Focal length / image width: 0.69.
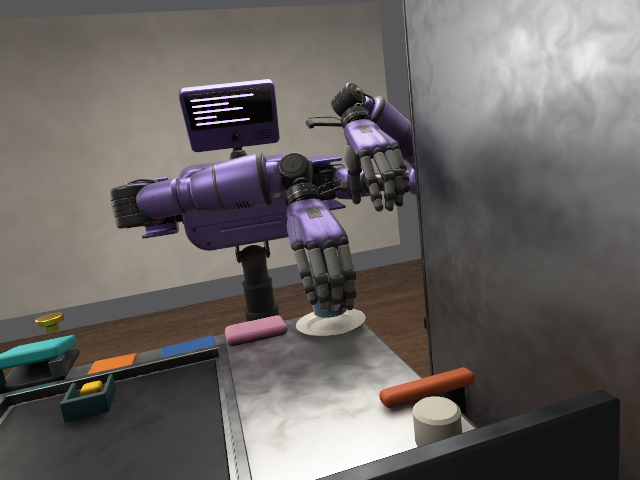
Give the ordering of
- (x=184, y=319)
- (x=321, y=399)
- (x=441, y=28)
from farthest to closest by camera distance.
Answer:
(x=184, y=319) → (x=441, y=28) → (x=321, y=399)

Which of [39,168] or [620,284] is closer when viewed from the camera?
[620,284]

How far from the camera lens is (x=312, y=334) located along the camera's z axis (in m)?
1.075

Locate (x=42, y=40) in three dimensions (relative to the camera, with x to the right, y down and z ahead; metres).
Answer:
(-2.799, -2.012, 4.504)

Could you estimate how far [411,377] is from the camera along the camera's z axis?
0.862 metres

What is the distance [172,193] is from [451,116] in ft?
2.377

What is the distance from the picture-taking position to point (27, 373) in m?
1.055

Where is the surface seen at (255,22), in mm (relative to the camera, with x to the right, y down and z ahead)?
(-726, -2449, 5027)

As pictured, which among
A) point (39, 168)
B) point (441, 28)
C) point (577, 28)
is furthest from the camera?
point (39, 168)

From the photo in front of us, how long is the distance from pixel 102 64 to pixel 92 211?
155.6cm

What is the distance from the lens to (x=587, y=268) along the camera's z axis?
75.8cm

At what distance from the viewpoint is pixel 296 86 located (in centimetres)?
526.7

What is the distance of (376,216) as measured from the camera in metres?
5.818

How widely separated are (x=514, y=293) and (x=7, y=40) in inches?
211.09

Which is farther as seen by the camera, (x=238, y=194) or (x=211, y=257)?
(x=211, y=257)

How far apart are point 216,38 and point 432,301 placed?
459.8cm

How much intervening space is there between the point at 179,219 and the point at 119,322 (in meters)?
3.011

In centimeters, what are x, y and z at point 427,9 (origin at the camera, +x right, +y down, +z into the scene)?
(26.1, -55.9, 108.4)

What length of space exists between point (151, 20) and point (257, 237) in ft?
13.330

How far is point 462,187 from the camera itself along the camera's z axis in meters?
1.071

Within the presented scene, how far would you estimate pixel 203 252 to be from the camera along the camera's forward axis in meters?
5.285

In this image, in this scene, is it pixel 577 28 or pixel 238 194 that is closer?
pixel 577 28

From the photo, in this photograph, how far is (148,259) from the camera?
16.821 feet
